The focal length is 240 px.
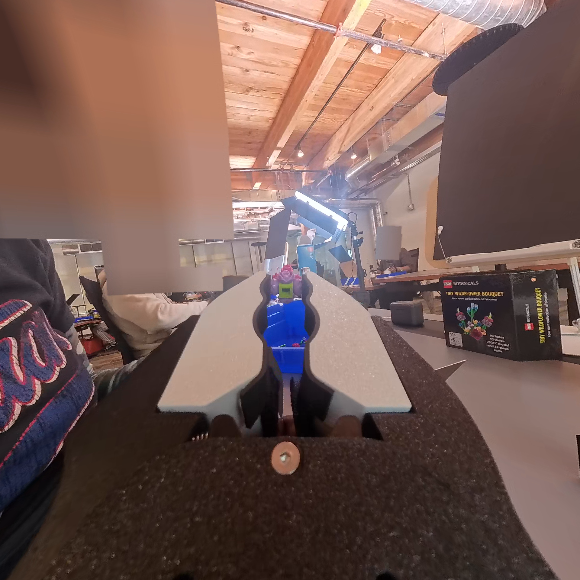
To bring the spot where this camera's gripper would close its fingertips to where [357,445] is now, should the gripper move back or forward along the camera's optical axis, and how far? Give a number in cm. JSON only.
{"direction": "back", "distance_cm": 9.3}

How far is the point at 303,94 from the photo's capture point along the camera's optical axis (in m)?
3.005

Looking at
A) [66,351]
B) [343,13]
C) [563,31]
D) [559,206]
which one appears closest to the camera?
[66,351]

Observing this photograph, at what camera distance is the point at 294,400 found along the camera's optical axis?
319 millimetres

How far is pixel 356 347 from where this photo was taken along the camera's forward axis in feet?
0.268

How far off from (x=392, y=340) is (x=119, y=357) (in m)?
4.879

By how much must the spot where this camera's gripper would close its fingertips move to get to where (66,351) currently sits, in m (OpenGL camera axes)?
(-0.233, -0.073, -0.111)

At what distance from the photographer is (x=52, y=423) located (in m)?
0.215

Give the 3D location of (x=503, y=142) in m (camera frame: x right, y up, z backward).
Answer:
(0.412, 0.286, -0.471)

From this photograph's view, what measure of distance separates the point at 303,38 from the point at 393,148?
6.258ft

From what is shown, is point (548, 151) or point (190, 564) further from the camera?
point (548, 151)

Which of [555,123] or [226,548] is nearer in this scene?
[226,548]

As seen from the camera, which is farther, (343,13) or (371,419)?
(343,13)

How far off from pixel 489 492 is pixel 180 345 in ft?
0.283

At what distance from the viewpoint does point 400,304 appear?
65.6 cm

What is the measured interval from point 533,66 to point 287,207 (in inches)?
32.14

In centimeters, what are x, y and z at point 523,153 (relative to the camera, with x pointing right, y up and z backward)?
(41.9, 24.5, -43.8)

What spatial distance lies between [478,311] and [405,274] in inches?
81.93

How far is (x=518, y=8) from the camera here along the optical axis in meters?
1.871

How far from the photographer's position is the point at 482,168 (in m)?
0.499

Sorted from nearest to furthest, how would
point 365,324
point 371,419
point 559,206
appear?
point 371,419
point 365,324
point 559,206

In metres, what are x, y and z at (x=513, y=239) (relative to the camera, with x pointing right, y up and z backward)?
(0.398, 0.090, -0.435)

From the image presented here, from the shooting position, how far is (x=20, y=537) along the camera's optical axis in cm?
17.8

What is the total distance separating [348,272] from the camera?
3.213 metres

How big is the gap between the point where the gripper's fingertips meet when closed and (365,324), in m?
0.065

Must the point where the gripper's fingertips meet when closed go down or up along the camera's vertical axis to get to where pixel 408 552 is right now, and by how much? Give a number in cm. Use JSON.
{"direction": "down", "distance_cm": 5.0}
